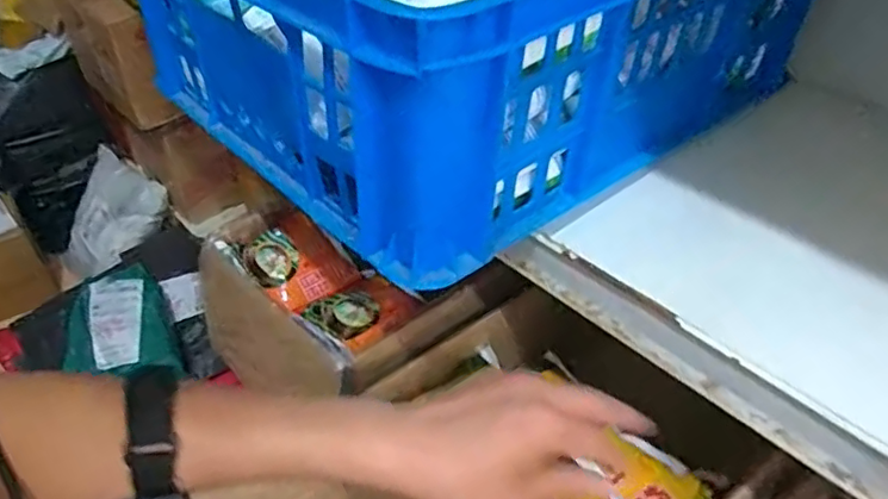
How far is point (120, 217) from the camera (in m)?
1.141
